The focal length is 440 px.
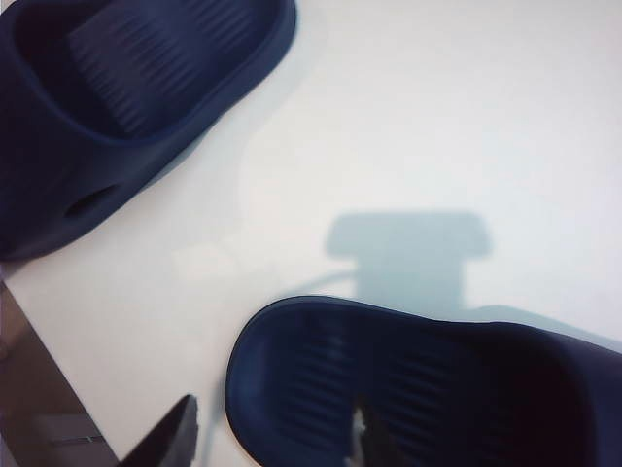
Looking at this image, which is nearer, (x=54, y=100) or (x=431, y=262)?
(x=431, y=262)

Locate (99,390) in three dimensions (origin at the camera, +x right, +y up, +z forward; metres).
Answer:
(-0.129, -0.094, 0.264)

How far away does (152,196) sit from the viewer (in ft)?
0.961

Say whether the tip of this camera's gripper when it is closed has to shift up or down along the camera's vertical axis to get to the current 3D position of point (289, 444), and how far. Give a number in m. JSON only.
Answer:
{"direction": "down", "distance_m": 0.064}

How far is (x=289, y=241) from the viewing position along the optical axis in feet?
0.856

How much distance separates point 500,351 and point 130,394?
0.669 ft

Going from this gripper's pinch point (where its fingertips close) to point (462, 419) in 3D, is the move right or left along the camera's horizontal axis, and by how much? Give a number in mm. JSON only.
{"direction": "right", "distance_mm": 74}

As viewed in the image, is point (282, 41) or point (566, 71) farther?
point (282, 41)

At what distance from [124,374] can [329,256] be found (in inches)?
5.53

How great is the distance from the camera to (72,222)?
274 mm

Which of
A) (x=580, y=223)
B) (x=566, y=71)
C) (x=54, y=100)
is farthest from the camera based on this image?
(x=54, y=100)

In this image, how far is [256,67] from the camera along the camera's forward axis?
279 millimetres

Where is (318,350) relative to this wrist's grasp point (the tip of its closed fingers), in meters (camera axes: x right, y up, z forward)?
(0.010, -0.022, 0.124)

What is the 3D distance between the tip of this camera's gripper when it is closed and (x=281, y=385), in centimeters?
13.0

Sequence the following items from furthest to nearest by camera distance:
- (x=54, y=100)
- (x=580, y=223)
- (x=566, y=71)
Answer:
(x=54, y=100)
(x=566, y=71)
(x=580, y=223)

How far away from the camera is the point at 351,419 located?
209 mm

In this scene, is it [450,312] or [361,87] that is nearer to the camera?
[450,312]

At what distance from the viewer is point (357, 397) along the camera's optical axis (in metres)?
0.211

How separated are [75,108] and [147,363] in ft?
0.524

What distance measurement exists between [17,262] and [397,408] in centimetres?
27.0

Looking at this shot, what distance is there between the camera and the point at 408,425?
7.99 inches

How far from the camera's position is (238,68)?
271 millimetres

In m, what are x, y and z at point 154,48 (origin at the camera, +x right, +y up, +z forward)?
(-0.097, 0.110, 0.265)

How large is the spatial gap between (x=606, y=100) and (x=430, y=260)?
12.8 centimetres

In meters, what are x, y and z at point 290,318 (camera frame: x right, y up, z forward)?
(-0.013, -0.043, 0.221)

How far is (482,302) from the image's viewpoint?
0.227 meters

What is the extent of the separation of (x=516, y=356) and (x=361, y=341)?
0.228ft
